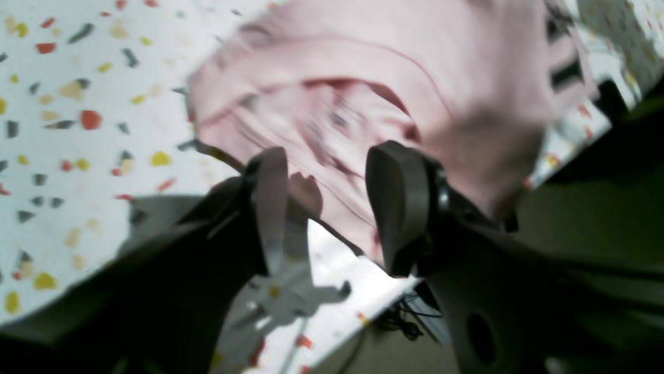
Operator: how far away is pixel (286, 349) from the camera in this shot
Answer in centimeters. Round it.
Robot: about 20 cm
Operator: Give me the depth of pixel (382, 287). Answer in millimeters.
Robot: about 207 mm
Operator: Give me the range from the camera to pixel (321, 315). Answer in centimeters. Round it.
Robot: about 20 cm
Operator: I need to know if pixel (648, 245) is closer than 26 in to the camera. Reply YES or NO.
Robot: NO
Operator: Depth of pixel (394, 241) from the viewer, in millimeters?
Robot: about 88 mm
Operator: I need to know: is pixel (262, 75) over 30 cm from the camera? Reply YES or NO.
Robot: NO
